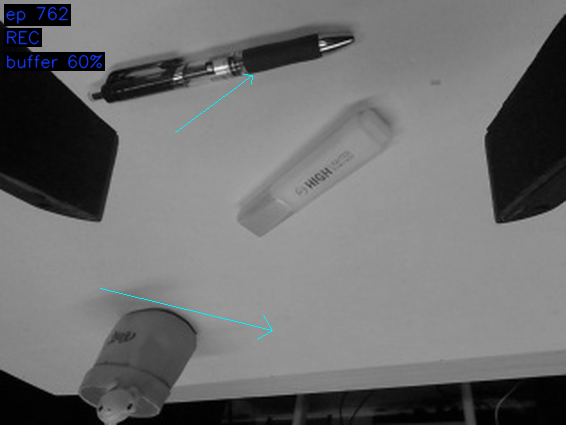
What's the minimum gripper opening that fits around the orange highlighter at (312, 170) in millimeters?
My estimate is 24 mm.
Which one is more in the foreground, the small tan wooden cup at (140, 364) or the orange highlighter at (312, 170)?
Pretty sure it's the orange highlighter.
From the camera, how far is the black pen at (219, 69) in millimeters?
The depth is 193 mm.
